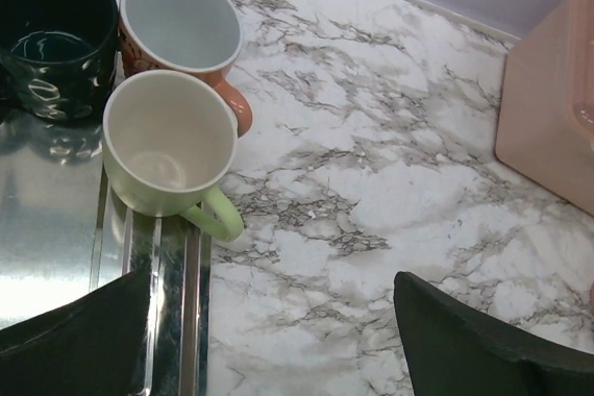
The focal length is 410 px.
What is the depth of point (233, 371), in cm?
33.1
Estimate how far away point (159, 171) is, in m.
0.342
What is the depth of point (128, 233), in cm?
32.5
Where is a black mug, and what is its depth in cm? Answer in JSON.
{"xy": [38, 31], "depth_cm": 31.8}
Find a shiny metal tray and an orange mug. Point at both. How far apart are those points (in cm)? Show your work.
Shiny metal tray: at (44, 234), depth ≈ 30.2 cm
Orange mug: at (178, 21), depth ≈ 29.1 cm
Gap in the image plane ≈ 18.5 cm
Depth gap = 30.2 - 29.1 = 1.1 cm
Straight-line distance = √(gap in the image plane² + depth gap²) = √(18.5² + 1.1²) = 18.5 cm
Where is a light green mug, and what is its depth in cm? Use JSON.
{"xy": [169, 127], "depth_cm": 32.2}
